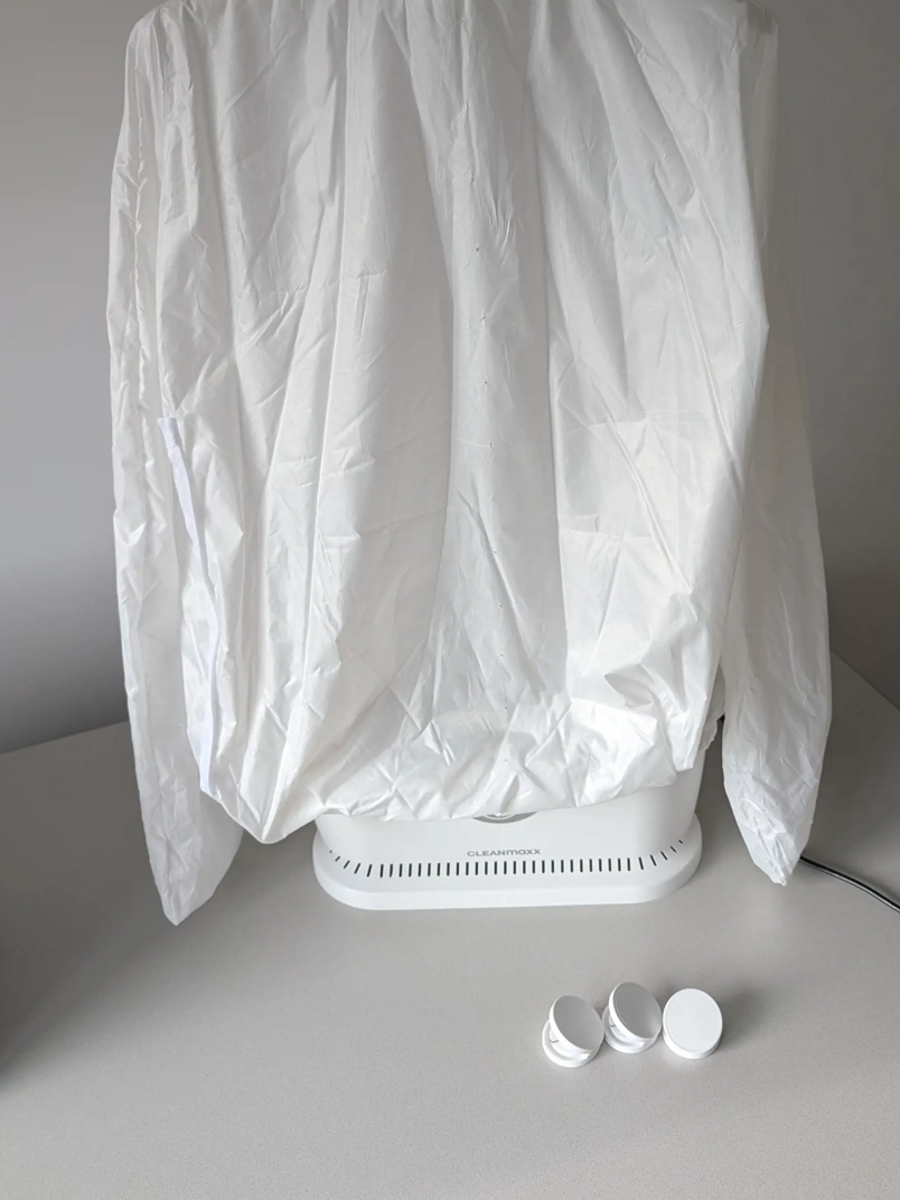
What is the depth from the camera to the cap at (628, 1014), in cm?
89.7
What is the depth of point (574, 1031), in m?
0.87
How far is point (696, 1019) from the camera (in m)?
0.87
